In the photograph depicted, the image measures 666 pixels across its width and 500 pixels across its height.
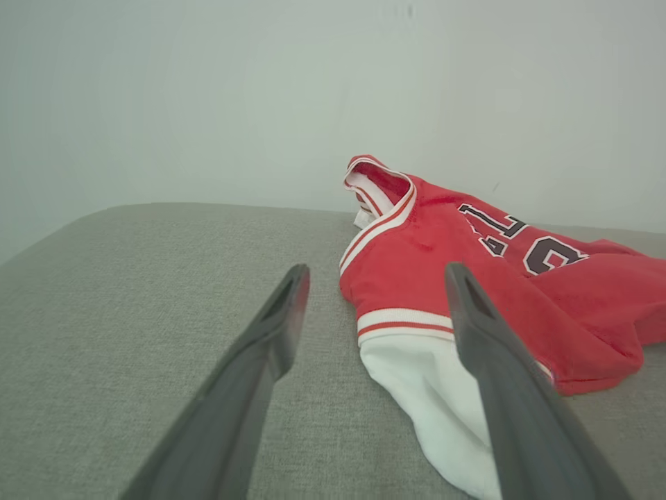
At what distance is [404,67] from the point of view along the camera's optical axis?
0.513 metres

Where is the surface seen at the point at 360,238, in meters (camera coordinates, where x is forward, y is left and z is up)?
(0.271, -0.023, 0.009)

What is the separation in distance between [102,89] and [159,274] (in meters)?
0.430

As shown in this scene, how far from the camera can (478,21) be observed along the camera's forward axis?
0.473m

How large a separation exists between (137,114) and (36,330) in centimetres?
43.6

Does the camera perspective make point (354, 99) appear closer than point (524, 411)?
No

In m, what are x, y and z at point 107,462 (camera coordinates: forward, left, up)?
(0.178, 0.118, -0.111)

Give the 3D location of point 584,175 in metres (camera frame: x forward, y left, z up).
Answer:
(0.548, -0.448, 0.135)

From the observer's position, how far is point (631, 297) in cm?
21.8

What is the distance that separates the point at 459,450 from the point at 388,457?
0.038 m

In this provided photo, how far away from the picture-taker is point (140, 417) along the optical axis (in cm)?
19.8

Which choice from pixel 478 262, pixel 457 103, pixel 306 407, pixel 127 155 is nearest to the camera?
pixel 306 407

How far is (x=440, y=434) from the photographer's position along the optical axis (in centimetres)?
16.8

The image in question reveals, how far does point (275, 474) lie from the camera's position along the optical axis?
169 mm

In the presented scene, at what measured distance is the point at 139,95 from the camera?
1.863 feet

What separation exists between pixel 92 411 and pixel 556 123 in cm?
67.4

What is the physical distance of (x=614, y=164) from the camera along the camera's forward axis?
20.99 inches

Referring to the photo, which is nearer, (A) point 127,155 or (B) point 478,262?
(B) point 478,262

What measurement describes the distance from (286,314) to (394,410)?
0.142 metres

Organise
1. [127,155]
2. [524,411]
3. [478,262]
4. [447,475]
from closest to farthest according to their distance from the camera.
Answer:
[524,411] → [447,475] → [478,262] → [127,155]

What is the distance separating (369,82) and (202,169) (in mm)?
321

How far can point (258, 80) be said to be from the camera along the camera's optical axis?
54.4 cm

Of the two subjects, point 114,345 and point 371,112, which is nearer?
point 114,345
